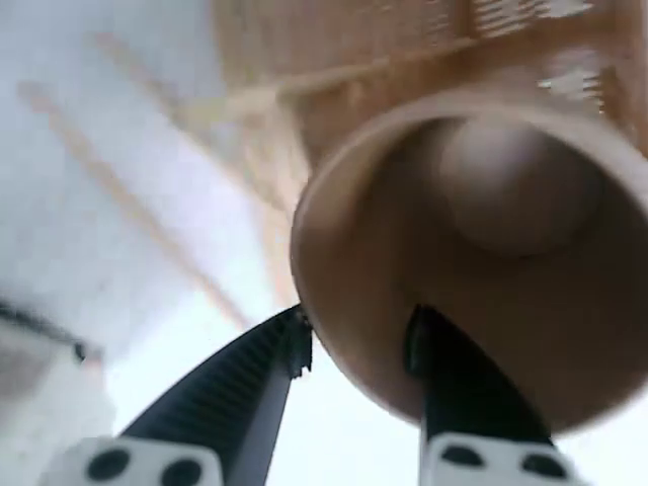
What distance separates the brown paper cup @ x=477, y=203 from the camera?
17.1 cm

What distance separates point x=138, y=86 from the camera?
20.7 cm

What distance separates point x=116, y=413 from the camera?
24.2 cm

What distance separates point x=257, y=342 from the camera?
11.4 cm

